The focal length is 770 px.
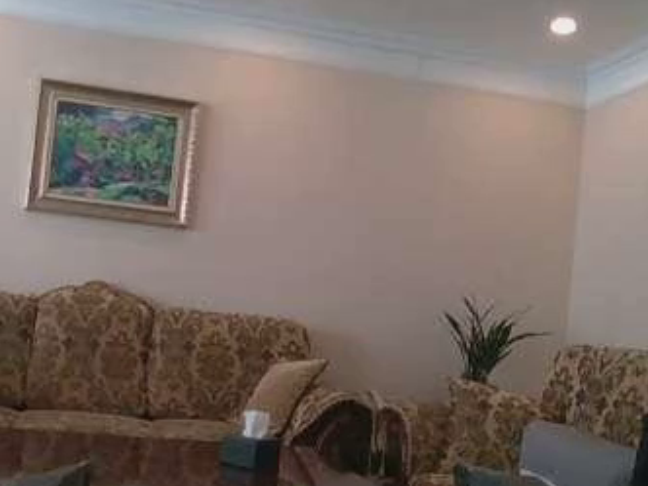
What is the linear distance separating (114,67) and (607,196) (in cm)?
264.3

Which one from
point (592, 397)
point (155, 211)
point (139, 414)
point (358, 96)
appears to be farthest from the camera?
point (358, 96)

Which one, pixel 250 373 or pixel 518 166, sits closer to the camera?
pixel 250 373

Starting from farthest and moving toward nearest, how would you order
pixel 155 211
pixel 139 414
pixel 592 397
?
pixel 155 211
pixel 139 414
pixel 592 397

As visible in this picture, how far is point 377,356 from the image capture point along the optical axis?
4012mm

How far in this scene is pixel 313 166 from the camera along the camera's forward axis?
157.66 inches

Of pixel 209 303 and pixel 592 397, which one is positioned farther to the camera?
pixel 209 303

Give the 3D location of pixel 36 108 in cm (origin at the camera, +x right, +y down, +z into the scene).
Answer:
(-138.8, -65.0, 359.8)

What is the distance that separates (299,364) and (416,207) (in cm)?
130.8

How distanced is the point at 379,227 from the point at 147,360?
4.701 feet

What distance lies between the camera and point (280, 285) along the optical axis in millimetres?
3890

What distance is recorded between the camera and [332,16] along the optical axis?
3988 mm

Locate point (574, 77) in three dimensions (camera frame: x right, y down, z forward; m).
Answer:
(1.384, -0.917, 4.519)

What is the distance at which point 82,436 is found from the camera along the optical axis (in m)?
2.250

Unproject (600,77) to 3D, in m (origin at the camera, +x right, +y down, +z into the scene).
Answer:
(1.498, -0.900, 4.448)

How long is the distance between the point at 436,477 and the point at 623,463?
23.27 inches

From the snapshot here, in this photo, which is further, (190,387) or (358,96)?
(358,96)

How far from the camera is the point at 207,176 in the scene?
3.830m

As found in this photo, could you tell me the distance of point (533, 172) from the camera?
439.5cm

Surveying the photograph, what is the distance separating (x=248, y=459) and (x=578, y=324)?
277.5 cm

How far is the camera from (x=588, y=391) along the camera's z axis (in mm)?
2823

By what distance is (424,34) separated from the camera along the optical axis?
13.632 ft

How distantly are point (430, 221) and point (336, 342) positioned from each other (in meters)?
0.829
